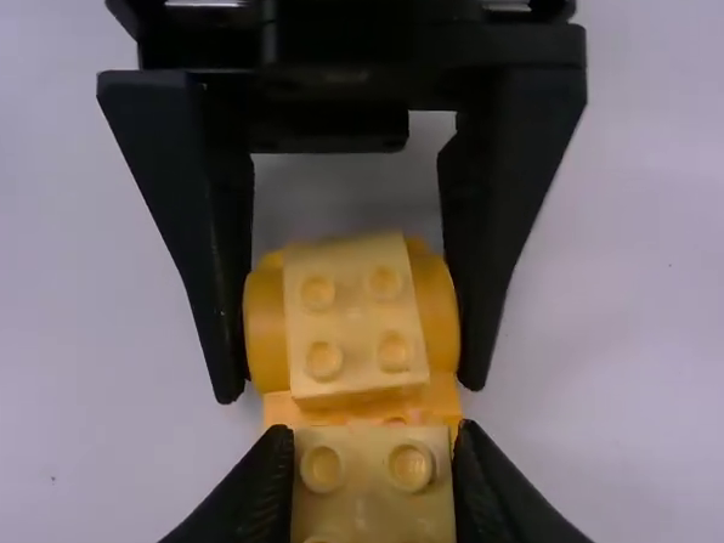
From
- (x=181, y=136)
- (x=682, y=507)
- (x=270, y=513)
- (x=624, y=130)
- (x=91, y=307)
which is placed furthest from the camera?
(x=624, y=130)

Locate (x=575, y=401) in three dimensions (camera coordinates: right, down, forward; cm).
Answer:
(6.6, 4.0, 14.4)

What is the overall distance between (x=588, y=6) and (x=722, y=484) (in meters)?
0.205

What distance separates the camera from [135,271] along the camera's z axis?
6.35 inches

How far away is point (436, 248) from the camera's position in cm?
16.7

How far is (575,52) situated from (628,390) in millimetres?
104

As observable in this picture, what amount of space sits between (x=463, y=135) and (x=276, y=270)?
5.7 centimetres

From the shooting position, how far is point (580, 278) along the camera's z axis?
6.37 inches

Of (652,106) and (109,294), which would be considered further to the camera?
(652,106)

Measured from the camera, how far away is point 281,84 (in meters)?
0.102

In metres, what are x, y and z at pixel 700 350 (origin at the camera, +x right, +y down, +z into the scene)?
(0.110, 0.026, 0.152)

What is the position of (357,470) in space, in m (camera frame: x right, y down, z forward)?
(-0.001, 0.038, 0.090)

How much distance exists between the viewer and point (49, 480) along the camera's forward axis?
0.440 ft

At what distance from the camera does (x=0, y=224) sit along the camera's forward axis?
16.8cm

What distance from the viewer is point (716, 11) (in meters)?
0.220

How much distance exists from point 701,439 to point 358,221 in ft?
0.418

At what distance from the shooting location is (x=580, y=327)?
0.507ft

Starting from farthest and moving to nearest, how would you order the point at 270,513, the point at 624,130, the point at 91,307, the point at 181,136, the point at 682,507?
the point at 624,130
the point at 91,307
the point at 682,507
the point at 181,136
the point at 270,513

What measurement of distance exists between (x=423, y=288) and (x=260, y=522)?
6.2cm

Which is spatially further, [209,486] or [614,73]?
[614,73]

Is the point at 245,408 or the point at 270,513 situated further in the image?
the point at 245,408

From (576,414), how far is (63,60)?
9.45 inches

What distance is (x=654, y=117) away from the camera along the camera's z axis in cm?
19.2
